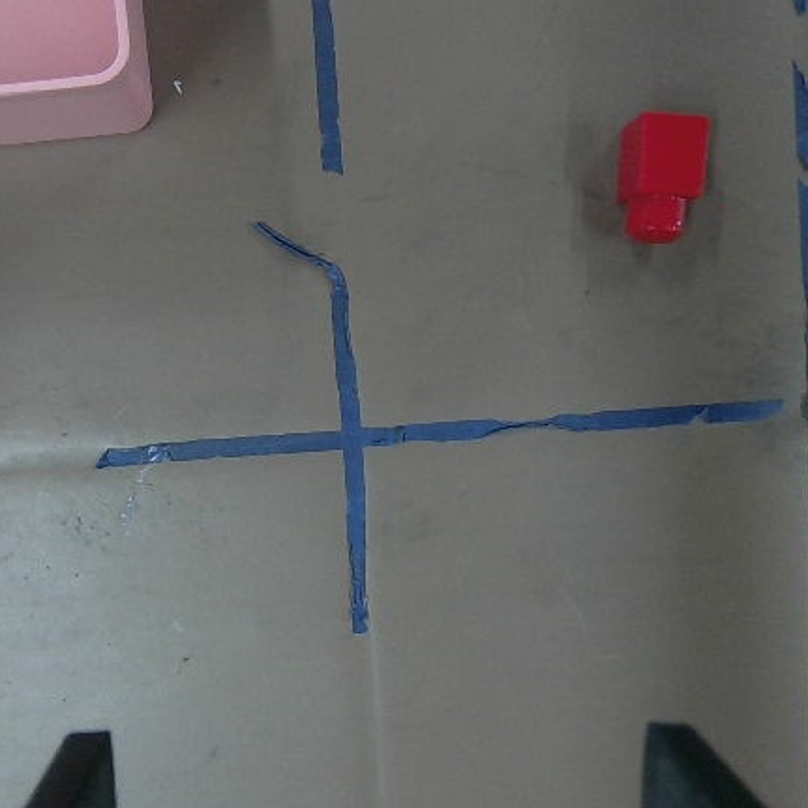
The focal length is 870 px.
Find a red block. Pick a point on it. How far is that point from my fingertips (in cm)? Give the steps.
Where the fingertips would meet: at (373, 747), depth ≈ 16.0 cm
Red block: at (662, 165), depth ≈ 40.5 cm
Forward = object depth − fingertip depth = 40.5 − 16.0 = 24.5 cm
Right of the fingertips ≈ 15.2 cm
Down from the fingertips ≈ -18.2 cm
Distance = √(forward² + right² + down²) = √(24.5² + 15.2² + (-18.2)²) = 34.1 cm
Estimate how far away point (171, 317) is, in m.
0.44
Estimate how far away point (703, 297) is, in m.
0.44
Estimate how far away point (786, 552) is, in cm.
45.1
